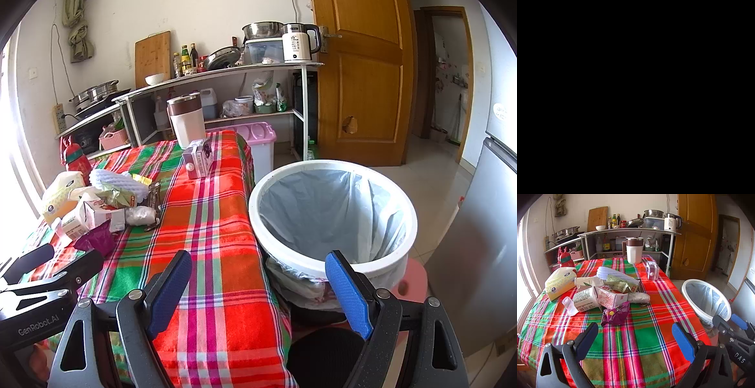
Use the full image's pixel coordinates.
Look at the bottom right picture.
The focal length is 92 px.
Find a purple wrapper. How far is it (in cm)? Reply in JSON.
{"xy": [615, 314], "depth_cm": 15.8}
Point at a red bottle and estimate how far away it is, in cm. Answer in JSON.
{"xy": [564, 259], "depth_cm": 30.1}
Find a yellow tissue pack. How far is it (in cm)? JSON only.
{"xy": [560, 283], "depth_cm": 23.5}
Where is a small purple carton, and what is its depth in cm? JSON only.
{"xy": [651, 270], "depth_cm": 30.2}
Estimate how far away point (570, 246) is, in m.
0.872
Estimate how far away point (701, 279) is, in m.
1.336
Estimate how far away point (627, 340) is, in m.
0.160
